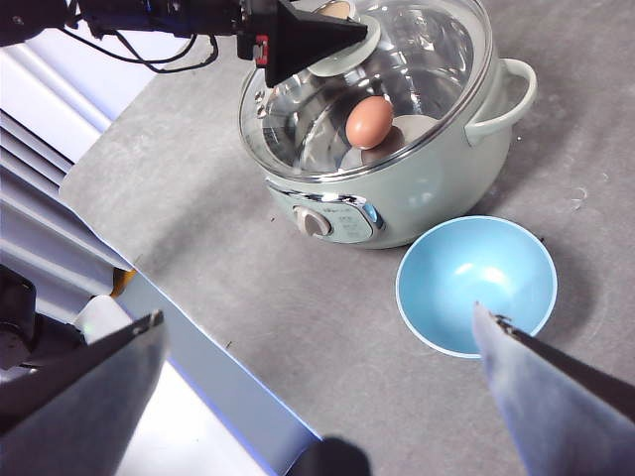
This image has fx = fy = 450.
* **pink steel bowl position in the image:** not found
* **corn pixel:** not in view
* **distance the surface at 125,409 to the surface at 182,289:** 18 inches
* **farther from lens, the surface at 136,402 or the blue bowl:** the blue bowl
